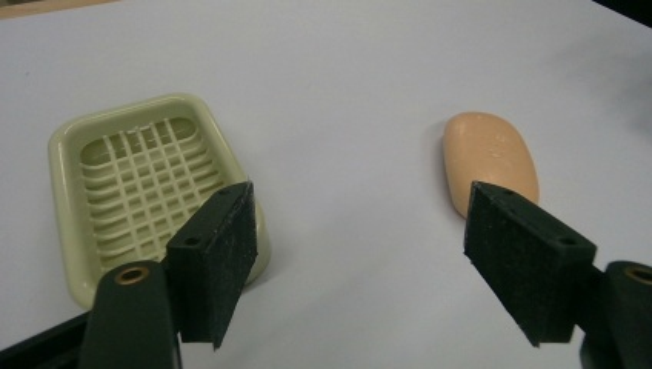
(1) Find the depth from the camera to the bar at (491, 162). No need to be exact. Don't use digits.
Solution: twenty-one centimetres
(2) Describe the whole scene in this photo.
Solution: A pale green dish with a slatted, grid-like inside sits on the left of a plain light surface, and a smooth, rounded peach-orange bar that looks like soap lies on the right. The two black fingers of a gripper reach in from the bottom of the view.
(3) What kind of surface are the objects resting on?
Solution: A plain, light greyish-white surface
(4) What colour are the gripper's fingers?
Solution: The gripper's fingers are black.
